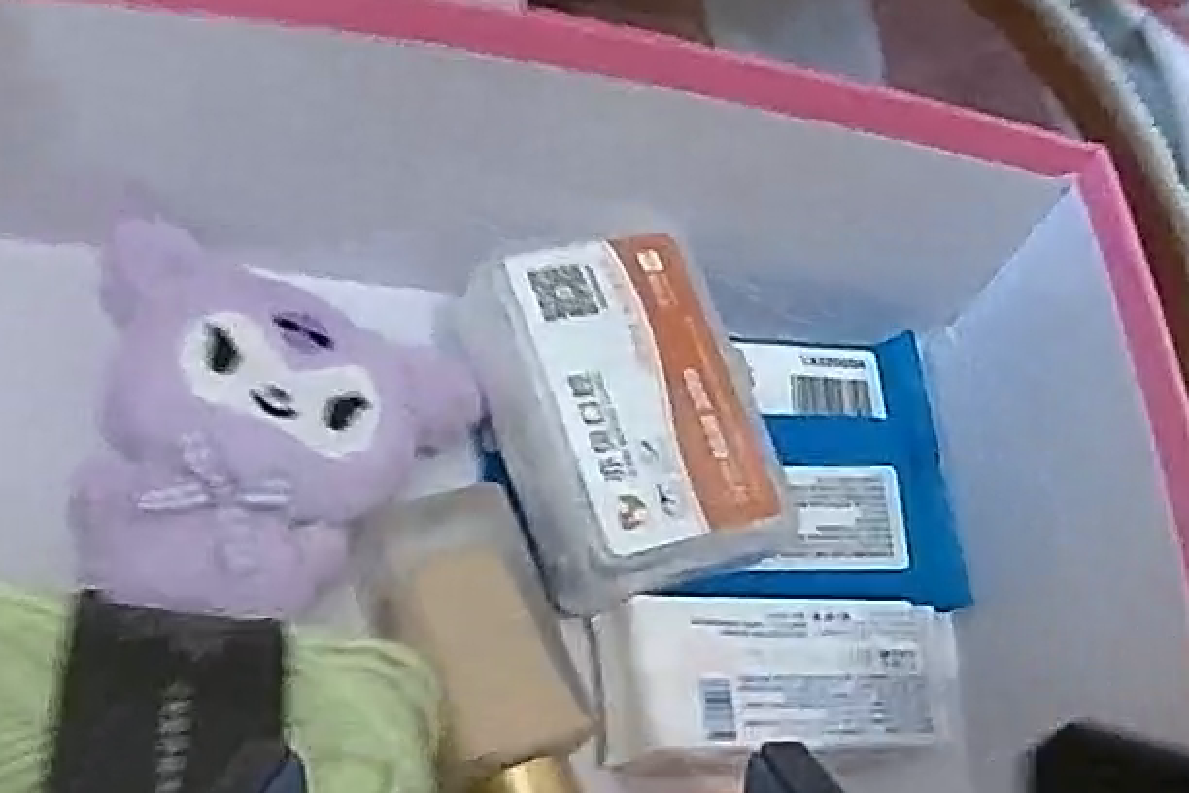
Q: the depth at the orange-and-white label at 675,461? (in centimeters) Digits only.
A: 34.1
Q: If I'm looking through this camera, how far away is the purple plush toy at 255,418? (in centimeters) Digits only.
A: 32.8
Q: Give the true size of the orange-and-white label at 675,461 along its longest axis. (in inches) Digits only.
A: 3.1
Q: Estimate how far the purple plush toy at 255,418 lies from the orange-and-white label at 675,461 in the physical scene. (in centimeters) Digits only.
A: 9.8
